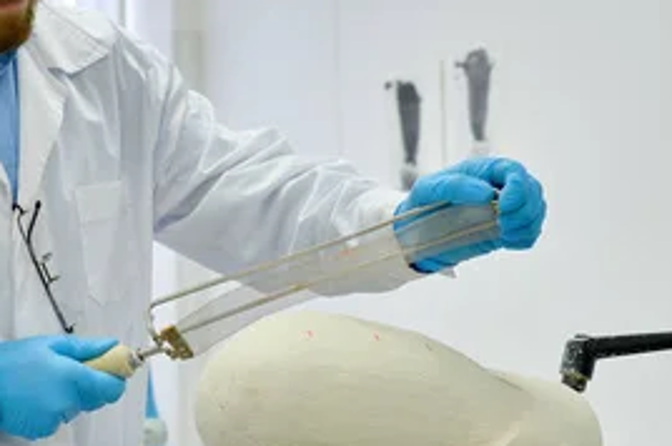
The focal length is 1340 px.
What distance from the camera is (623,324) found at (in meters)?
2.37

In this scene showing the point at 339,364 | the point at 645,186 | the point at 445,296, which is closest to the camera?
the point at 339,364

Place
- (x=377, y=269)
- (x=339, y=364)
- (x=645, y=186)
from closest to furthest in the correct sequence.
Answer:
(x=339, y=364), (x=377, y=269), (x=645, y=186)

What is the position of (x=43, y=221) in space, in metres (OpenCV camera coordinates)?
(-0.30, 0.00, 1.35)

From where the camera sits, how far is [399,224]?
1347 millimetres

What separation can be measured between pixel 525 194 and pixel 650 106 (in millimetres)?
1110

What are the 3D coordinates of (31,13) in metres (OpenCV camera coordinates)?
(-0.32, -0.22, 1.39)

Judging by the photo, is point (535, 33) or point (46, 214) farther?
point (535, 33)

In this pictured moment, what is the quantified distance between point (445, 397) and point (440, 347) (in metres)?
0.07

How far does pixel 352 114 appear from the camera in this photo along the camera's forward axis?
3187 mm

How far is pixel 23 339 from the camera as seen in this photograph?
1284mm

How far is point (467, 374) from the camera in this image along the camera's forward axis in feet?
4.05

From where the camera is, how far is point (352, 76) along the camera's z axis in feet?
10.5

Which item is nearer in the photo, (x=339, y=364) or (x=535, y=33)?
(x=339, y=364)

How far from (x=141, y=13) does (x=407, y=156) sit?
1.45m

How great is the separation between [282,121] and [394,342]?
7.73ft

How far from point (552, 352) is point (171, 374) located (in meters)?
1.68

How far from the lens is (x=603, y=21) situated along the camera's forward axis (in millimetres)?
2451

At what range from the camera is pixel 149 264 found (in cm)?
150

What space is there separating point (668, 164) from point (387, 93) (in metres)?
0.89

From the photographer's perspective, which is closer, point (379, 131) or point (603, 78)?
point (603, 78)

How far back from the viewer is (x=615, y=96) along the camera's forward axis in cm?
242

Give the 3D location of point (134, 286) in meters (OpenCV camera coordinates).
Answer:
(-0.22, 0.07, 1.46)
